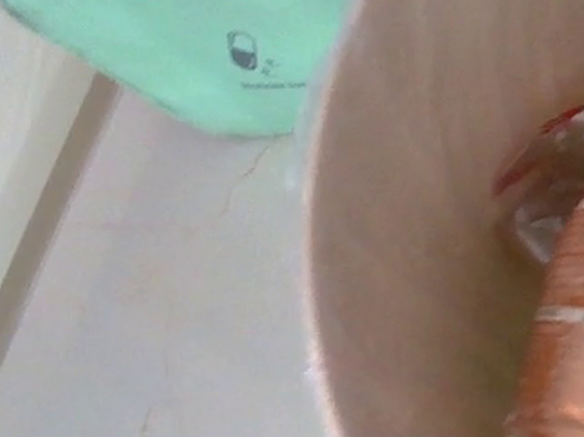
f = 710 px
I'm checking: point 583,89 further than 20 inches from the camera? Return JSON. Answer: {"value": false}
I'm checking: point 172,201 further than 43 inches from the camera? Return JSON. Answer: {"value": false}
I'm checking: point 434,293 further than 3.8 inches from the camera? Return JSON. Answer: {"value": true}
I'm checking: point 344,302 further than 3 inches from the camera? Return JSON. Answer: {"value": true}
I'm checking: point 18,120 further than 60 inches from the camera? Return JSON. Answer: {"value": false}
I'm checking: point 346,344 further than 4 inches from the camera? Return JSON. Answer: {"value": true}
